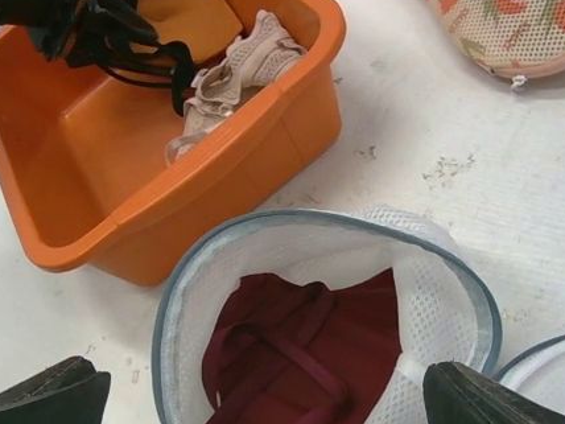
From the fingertips, the distance to the laundry bag @ <333, 251> comes to 21 centimeters.
